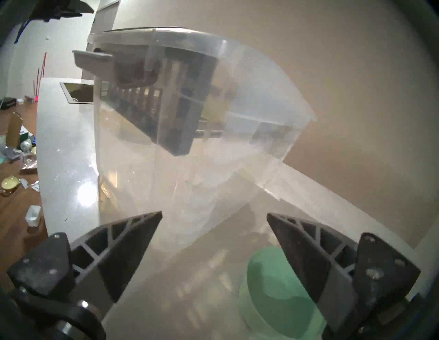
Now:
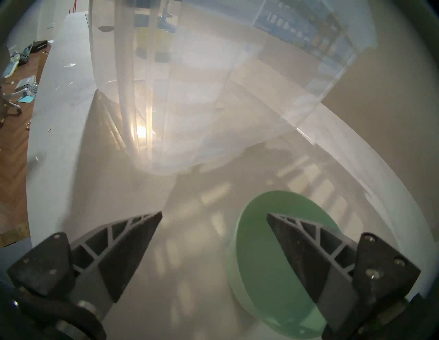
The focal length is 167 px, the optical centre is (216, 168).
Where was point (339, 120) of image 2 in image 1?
[295, 171]
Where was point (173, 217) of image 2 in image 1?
[192, 282]
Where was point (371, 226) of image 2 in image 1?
hidden
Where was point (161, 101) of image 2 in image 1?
[190, 205]
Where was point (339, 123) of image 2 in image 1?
[295, 174]
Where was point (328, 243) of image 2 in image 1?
on the gripper
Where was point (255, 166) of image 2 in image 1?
[241, 228]
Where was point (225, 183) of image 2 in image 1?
[223, 248]
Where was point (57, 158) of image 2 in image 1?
hidden
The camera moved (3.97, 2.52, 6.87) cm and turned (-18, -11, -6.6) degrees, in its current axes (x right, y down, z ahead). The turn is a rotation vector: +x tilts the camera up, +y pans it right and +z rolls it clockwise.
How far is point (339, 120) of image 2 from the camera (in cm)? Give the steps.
In image 1: (295, 171)
Lens distortion: too large to triangulate
Estimated depth ≈ 57.5 cm
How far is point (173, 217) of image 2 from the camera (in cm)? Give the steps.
In image 1: (192, 282)
Lens distortion: too large to triangulate
Estimated depth ≈ 15.5 cm
